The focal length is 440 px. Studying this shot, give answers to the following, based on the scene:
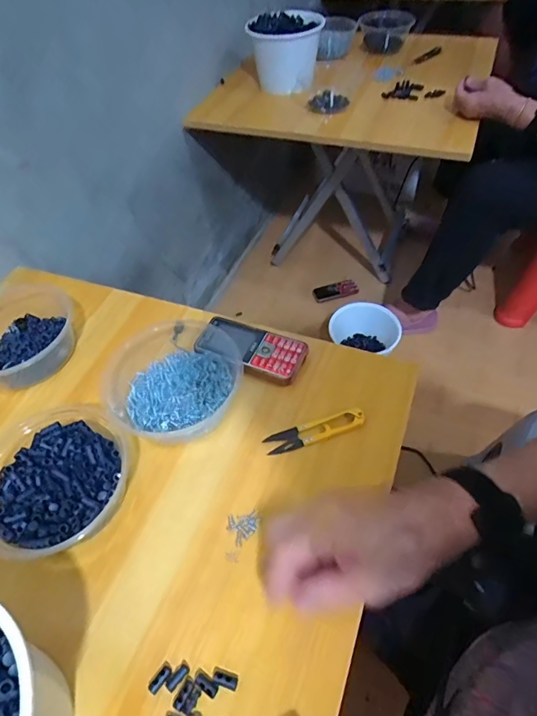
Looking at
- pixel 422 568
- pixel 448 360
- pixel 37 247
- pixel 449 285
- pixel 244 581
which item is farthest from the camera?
pixel 449 285

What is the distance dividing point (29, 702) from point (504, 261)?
54.00 inches

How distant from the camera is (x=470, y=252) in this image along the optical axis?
118.1 cm

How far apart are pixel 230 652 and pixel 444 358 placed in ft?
3.408

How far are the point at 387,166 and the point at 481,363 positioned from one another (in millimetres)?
787

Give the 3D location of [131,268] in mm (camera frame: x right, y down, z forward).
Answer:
(-288, -186, 916)

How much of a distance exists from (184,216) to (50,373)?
2.248 ft

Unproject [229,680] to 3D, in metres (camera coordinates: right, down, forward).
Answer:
(-0.029, 0.241, 0.327)

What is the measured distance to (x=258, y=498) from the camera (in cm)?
41.9

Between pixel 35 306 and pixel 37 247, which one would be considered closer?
pixel 35 306

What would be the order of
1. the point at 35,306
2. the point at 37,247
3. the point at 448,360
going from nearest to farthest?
1. the point at 35,306
2. the point at 37,247
3. the point at 448,360

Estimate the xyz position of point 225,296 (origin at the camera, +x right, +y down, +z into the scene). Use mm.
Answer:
(-123, -177, 1264)

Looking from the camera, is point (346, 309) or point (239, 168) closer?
point (346, 309)

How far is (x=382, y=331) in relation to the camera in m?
1.144

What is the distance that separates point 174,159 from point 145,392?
0.720 m

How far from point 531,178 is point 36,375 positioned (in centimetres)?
91.8

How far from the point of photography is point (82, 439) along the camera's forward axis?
420 mm

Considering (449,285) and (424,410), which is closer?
(424,410)

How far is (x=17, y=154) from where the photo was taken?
0.629 m

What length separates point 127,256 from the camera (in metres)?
0.901

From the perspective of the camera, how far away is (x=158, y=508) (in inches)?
16.41

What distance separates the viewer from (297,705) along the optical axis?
321mm

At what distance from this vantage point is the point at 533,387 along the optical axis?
1.206 m
